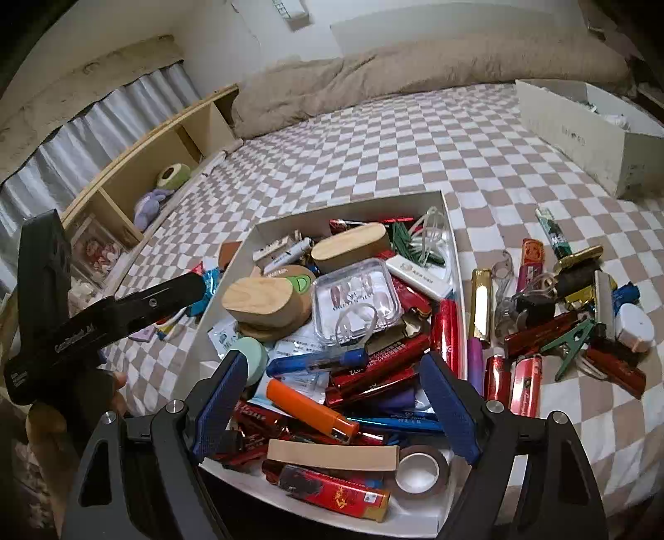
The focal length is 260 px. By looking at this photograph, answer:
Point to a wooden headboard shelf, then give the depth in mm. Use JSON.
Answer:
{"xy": [137, 166], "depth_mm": 768}

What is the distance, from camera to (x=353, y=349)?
178 mm

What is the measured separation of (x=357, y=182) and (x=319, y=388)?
35.4 centimetres

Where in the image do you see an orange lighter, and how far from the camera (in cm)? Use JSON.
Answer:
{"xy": [311, 409], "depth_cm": 16.4}

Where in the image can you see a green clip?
[575,343]

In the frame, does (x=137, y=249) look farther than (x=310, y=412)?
Yes

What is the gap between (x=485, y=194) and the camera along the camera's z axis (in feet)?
0.944

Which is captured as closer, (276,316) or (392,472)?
(392,472)

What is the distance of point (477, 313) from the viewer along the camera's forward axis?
197 mm

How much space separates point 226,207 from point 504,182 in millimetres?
606

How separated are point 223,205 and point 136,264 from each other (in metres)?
0.334

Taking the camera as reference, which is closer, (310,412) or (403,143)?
(310,412)

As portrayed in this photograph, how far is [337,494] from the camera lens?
0.126 metres

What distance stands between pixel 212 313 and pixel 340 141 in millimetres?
542

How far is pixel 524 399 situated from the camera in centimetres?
13.1

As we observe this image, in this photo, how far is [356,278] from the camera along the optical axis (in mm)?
232

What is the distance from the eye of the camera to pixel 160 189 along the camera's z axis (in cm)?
79.8

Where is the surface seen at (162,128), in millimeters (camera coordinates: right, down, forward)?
(-641, -586, 658)

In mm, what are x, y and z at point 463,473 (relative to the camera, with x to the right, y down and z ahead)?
(91, 131, 127)

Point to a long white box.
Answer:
(589, 133)

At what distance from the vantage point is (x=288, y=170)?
0.596 meters
